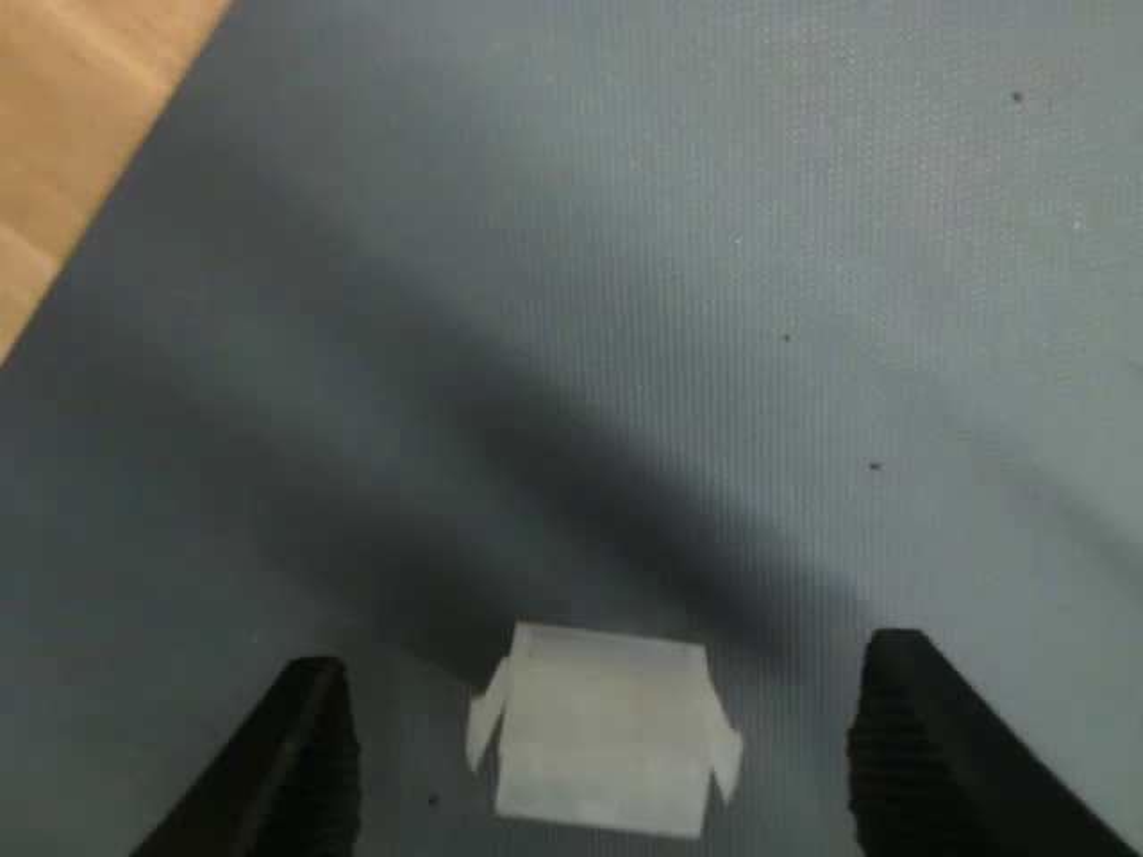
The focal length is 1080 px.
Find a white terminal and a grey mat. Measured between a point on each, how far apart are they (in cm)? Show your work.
White terminal: at (600, 750), depth ~ 12.2 cm
Grey mat: at (715, 268), depth ~ 13.0 cm
Offset across the image ~ 5.7 cm
Depth offset = 13.0 - 12.2 = 0.8 cm
Distance = sqrt(offset across the image**2 + depth offset**2) = sqrt(5.7**2 + 0.8**2) = 5.8 cm
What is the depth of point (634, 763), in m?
0.122
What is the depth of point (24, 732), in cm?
15.5
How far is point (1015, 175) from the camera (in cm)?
12.5
